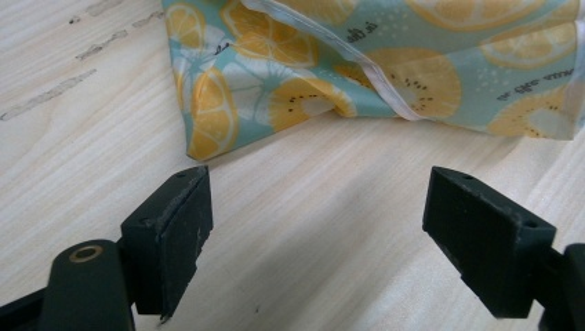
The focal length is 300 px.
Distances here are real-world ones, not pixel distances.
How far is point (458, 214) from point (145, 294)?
0.265ft

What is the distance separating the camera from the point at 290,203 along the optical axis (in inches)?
5.51

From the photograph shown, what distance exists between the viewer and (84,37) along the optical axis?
160mm

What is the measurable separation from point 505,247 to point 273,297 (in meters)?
0.090

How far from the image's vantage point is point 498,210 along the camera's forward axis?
7.0 cm

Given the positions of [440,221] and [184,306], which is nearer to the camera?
[440,221]

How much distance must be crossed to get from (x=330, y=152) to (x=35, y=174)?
0.450ft

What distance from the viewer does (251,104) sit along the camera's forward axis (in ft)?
0.412

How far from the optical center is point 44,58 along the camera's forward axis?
0.154 metres

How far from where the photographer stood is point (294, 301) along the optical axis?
127mm

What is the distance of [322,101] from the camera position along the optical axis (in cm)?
13.7

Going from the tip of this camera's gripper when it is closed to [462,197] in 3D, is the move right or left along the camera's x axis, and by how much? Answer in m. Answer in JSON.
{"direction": "right", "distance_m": 0.036}

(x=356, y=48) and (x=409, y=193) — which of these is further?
(x=409, y=193)

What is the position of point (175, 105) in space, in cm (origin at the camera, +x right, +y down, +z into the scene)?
(-5.9, -3.0, 15.1)

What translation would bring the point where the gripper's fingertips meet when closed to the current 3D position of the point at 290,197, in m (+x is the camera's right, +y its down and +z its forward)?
(-0.011, 0.008, 0.027)

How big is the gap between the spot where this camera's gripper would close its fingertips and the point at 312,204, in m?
0.029

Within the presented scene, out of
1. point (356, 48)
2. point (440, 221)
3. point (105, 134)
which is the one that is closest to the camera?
point (440, 221)

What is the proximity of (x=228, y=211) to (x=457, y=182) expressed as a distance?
3.69 inches

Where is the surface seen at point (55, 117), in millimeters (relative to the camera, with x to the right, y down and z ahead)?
(-115, -23, 145)

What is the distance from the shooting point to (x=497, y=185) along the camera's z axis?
0.149 meters

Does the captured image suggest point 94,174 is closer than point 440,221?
No

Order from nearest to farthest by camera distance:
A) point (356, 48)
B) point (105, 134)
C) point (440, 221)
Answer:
point (440, 221), point (356, 48), point (105, 134)

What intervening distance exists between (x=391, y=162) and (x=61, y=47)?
0.182m

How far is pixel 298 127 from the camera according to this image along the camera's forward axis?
0.152m

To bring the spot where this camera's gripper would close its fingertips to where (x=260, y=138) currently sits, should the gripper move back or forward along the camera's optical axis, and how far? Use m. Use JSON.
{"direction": "forward", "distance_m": 0.027}

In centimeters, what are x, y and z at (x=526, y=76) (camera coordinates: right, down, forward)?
(8.9, -3.4, 11.2)

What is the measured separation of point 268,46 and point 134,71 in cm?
7.7
